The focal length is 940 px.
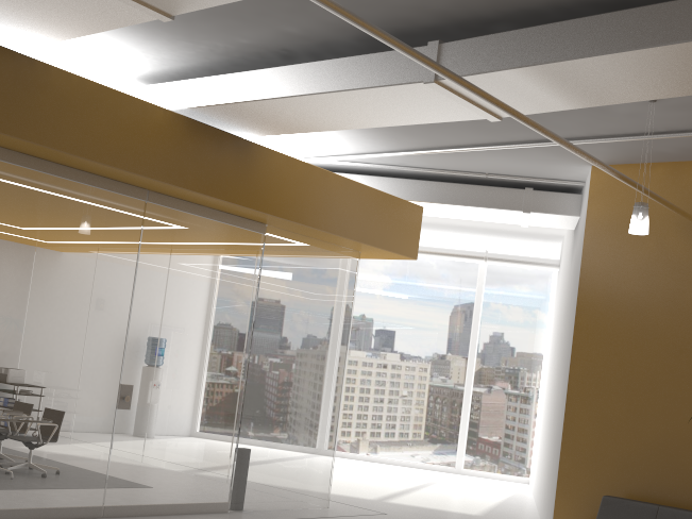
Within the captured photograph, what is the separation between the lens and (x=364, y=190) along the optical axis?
37.4ft

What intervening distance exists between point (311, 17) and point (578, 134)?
11.9ft

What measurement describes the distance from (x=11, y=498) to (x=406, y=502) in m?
6.38

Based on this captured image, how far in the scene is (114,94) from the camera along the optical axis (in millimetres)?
8617

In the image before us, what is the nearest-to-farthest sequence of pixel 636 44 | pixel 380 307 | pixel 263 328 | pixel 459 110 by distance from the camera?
pixel 636 44 → pixel 459 110 → pixel 263 328 → pixel 380 307

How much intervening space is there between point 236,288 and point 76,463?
2639 millimetres

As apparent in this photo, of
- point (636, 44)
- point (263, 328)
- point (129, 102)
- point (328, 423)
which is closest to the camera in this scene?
point (636, 44)

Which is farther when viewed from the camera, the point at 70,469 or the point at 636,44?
the point at 70,469

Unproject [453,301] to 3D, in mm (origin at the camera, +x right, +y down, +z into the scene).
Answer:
(2204, 865, 19325)

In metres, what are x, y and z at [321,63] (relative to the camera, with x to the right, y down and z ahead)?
(-0.21, -1.67, 8.15)

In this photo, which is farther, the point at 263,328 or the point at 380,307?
the point at 380,307

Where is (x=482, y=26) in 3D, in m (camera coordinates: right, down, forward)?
(1.06, -1.81, 7.44)

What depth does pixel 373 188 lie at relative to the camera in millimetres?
11533

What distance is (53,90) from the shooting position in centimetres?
814

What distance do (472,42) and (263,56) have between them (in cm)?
239

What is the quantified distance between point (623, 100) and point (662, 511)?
4.56 metres

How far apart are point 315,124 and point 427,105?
1506mm

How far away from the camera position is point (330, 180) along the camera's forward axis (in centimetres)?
1091

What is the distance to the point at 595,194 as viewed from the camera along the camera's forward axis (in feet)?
36.5

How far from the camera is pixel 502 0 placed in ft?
22.7

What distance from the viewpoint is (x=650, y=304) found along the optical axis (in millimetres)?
10449

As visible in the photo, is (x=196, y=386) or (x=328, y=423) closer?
(x=196, y=386)

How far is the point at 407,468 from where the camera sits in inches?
736
